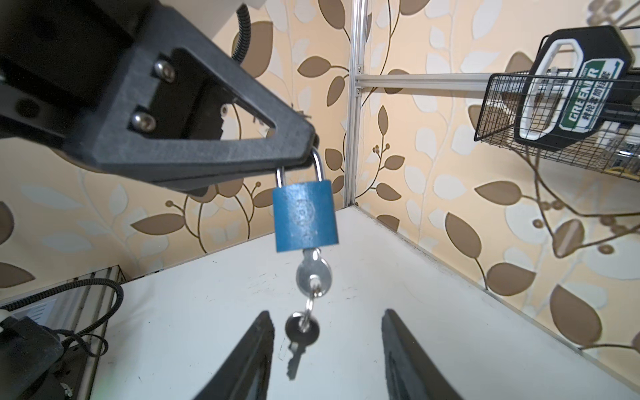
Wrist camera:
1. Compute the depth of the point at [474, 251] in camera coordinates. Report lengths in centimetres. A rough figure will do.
~55 cm
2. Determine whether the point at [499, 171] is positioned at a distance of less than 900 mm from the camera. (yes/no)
yes
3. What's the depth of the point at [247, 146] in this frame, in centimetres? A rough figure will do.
~9 cm
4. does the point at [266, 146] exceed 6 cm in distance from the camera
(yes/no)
yes
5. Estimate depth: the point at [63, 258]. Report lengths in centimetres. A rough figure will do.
~50 cm
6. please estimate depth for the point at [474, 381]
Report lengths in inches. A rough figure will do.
~14 in
